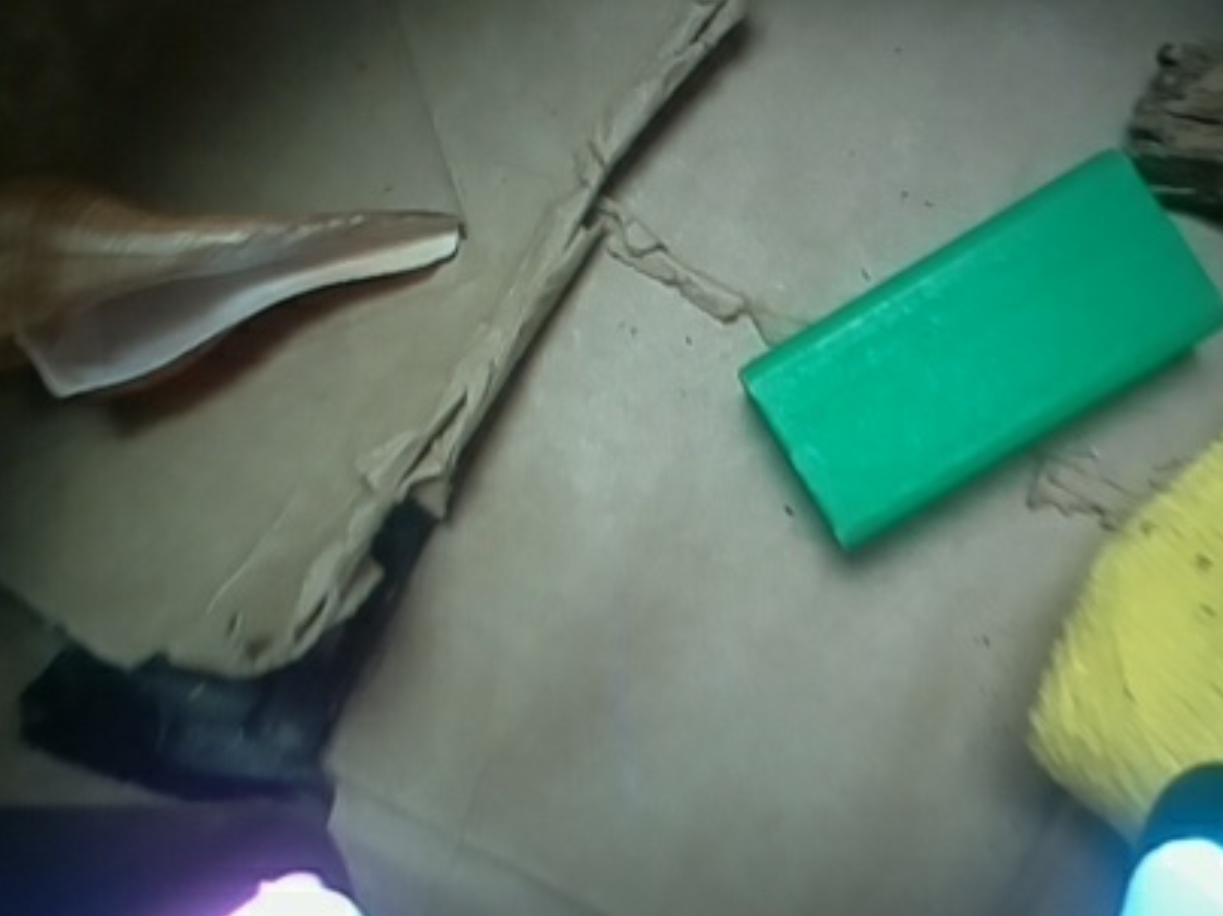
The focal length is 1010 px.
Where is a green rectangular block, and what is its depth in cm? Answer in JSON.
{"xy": [1075, 292], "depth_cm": 13.3}
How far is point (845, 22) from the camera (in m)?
0.15
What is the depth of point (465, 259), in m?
0.15
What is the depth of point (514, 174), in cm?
15.5
